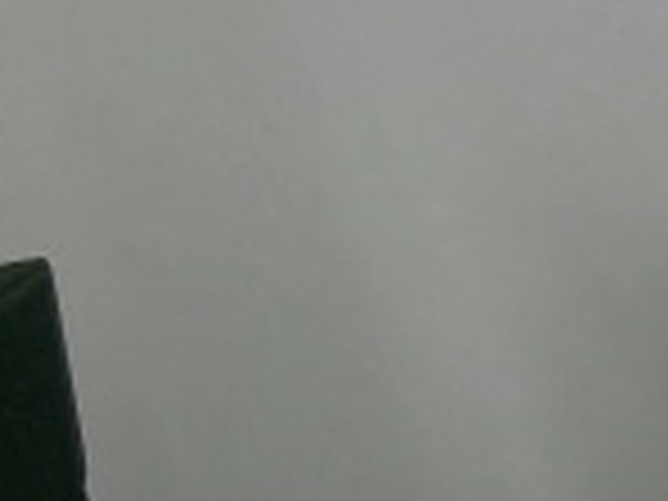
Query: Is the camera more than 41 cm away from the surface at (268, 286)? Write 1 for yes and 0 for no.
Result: 0
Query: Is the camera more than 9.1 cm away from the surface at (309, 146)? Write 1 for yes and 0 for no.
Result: 1
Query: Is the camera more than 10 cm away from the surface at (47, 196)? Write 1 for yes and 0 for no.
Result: 1
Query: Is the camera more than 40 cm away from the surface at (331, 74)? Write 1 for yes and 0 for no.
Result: 0
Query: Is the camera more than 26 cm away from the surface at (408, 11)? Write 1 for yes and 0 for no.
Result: 0
